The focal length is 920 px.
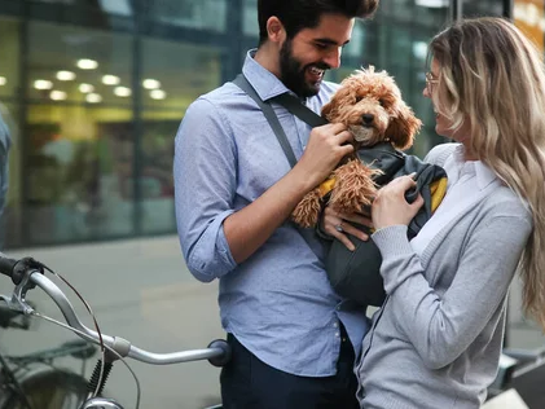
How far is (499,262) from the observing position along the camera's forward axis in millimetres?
2111

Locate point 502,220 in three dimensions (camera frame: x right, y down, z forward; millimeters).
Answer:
(528, 37, 2129)

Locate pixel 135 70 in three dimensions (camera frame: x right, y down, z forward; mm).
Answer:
(-636, -621, 4240)

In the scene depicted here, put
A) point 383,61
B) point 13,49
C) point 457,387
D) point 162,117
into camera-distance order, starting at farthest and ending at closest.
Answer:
1. point 383,61
2. point 162,117
3. point 13,49
4. point 457,387

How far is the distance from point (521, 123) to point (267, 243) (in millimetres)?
701

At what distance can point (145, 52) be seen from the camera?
4269 millimetres

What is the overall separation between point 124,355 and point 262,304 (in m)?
0.38

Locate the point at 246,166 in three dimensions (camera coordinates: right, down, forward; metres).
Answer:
(-0.07, -0.10, 2.38)

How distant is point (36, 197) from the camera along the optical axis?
12.4 ft

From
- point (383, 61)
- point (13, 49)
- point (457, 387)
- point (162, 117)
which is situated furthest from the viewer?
point (383, 61)

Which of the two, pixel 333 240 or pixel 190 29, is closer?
pixel 333 240

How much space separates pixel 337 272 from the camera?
90.0 inches

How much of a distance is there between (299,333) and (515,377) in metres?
4.46

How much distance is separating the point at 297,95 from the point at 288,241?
412mm

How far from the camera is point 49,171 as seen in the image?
3830mm

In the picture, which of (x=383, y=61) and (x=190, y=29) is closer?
(x=190, y=29)

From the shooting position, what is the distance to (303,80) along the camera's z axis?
8.13 ft

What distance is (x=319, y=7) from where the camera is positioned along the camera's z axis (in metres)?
2.41

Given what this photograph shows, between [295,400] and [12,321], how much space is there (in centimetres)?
166

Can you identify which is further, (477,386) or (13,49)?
(13,49)

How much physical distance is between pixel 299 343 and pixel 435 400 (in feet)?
1.20

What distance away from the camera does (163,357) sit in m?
2.46

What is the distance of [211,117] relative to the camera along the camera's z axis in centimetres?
235
